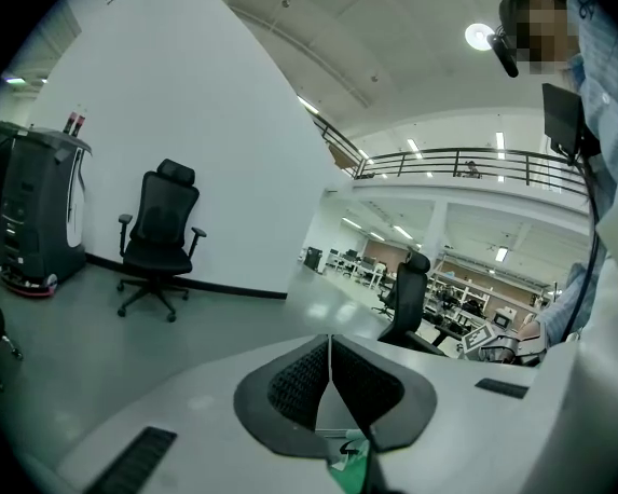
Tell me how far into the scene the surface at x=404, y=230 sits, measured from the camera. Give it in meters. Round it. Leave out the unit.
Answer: 4.34
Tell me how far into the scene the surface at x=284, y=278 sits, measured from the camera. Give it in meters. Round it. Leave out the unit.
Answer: 2.08
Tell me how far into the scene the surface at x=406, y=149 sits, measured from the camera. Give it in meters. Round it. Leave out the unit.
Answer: 4.34
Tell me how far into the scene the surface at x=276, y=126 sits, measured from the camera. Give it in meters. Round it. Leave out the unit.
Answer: 1.48
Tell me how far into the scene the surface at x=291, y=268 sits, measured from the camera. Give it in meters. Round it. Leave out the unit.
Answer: 2.09
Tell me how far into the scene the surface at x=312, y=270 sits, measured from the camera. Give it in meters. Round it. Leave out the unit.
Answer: 4.74
